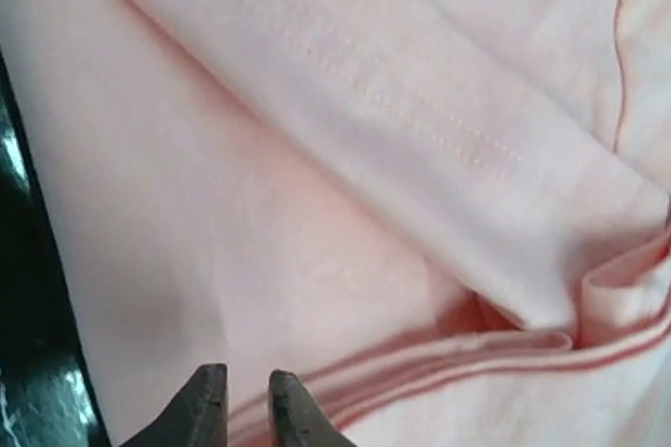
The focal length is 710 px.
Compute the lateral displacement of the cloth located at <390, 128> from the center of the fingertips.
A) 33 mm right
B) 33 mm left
A) 33 mm right
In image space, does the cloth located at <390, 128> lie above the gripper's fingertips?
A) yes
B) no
A) yes
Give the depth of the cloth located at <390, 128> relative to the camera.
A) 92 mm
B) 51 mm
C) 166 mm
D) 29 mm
C) 166 mm
